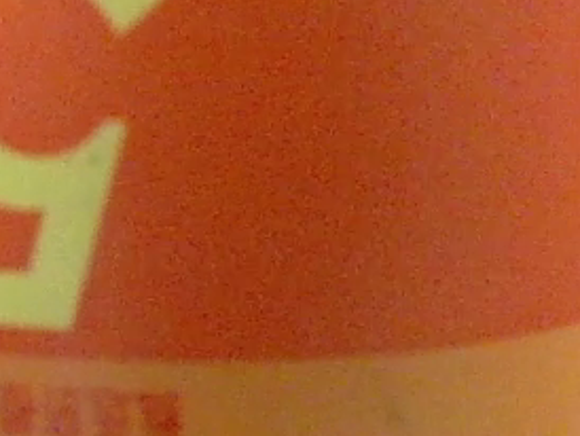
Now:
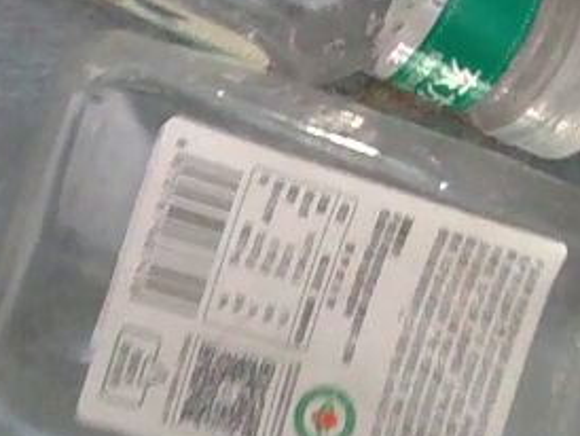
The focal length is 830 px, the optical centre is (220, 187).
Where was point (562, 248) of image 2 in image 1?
out of view
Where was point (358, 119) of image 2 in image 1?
out of view
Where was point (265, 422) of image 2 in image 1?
out of view
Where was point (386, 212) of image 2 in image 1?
out of view
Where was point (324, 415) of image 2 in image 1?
out of view
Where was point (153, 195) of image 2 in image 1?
out of view
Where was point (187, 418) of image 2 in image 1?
out of view
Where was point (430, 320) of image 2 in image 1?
out of view
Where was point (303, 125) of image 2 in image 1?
out of view
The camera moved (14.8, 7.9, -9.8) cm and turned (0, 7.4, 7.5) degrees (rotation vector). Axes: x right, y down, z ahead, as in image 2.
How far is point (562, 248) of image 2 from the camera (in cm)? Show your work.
Match in image 1: out of view, so can't triangulate
Depth by eye ≈ 16.5 cm
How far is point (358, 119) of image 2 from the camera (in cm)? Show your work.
Match in image 1: out of view, so can't triangulate
Depth by eye ≈ 16.6 cm
